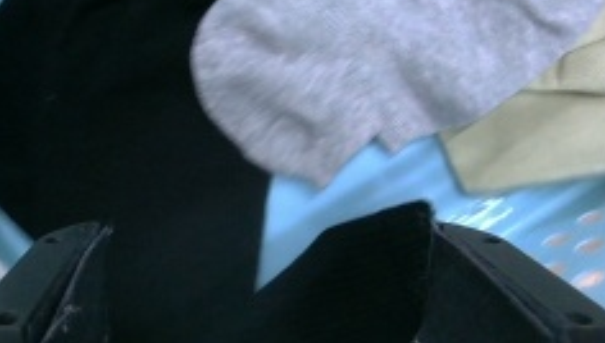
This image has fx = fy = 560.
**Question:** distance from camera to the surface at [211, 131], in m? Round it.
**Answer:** 0.19 m

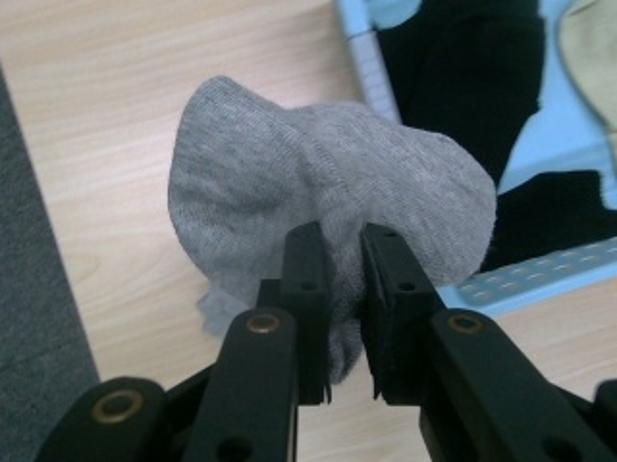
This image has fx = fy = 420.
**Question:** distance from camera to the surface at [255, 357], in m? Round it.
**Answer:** 0.06 m

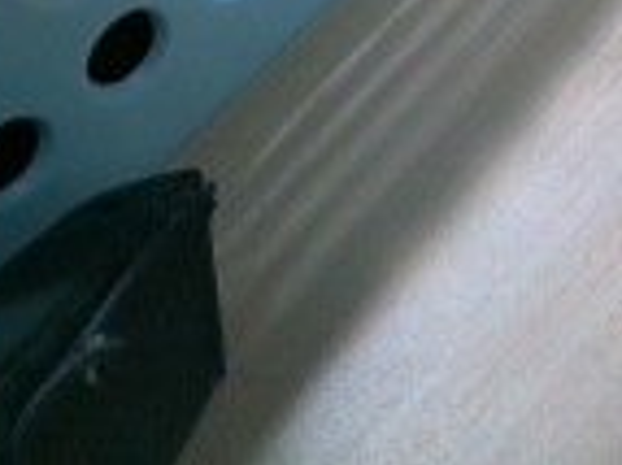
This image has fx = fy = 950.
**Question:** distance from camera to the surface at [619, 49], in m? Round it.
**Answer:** 0.11 m

